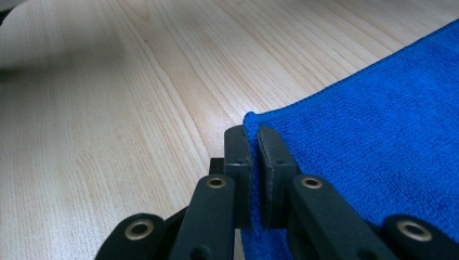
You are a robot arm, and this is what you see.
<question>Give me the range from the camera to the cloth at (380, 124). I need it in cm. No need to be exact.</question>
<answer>11 cm.</answer>
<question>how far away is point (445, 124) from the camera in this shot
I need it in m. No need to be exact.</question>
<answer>0.10 m.</answer>
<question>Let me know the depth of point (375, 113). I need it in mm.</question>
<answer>110 mm.</answer>
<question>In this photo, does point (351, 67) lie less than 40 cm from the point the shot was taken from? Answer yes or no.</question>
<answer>Yes.</answer>
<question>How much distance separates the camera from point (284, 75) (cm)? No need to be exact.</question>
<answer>15 cm.</answer>
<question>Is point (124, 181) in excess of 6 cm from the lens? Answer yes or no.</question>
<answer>Yes.</answer>
